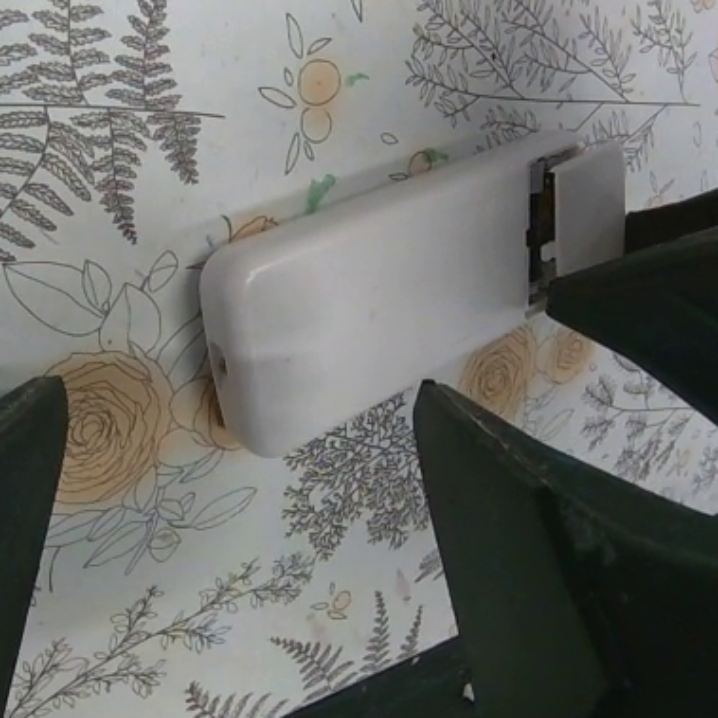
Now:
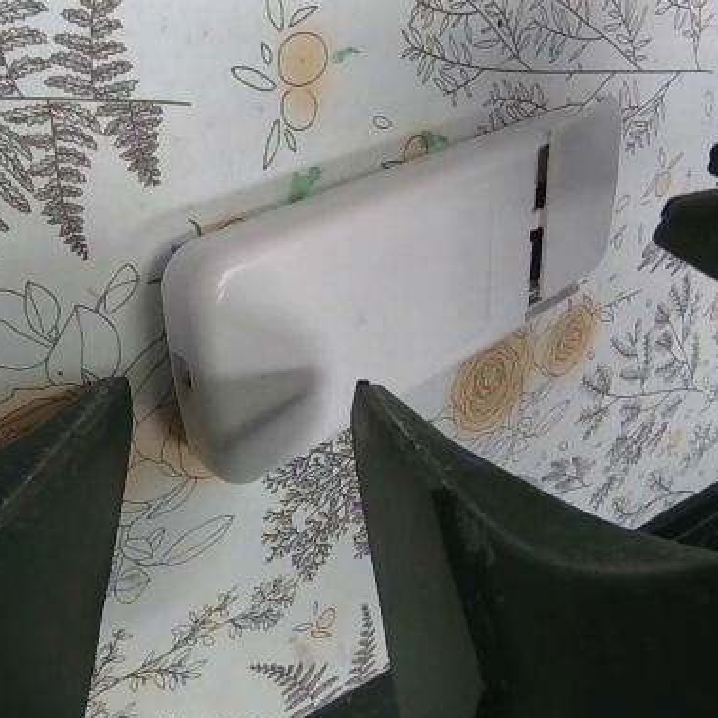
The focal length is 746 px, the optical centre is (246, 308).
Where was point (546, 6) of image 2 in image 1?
[535, 43]
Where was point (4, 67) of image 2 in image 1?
[75, 80]
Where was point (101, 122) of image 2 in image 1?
[150, 128]
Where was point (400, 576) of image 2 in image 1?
on the gripper
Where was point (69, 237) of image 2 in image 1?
[121, 224]
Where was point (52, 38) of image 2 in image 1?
[113, 59]
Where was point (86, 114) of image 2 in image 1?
[138, 121]
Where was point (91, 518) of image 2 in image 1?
on the gripper
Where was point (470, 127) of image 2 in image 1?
[469, 147]
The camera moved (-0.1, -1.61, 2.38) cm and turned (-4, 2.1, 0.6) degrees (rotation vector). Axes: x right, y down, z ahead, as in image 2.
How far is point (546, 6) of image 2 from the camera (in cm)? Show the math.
Match in image 1: (535, 43)
Lens distortion: small
With the camera's turn undone = (535, 43) rotated by (4, -2.1, -0.6) degrees = (508, -16)
Shift in x = 508 - 546 = -38 px
Pixels from centre = 508 - 246 = 262 px
Depth = (focal length * move right - pixels from centre * move ahead) / shift = (746 * (-0.1) - 262 * 2.38) / (-38) = (-74.6 - 623.56) / (-38) = -698.16 / (-38) = 18.4 cm
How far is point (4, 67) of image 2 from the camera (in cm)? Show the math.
Match in image 1: (75, 80)
Lens distortion: small
With the camera's turn undone = (75, 80) rotated by (4, -2.1, -0.6) degrees = (39, 21)
Shift in y = 21 - 67 = -46 px
Pixels from centre = 21 - 308 = -287 px
Depth = (focal length * move down - pixels from centre * move ahead) / shift = (746 * (-1.61) - (-287) * 2.38) / (-46) = (-1201.06 - (-683.06)) / (-46) = -518 / (-46) = 11.3 cm
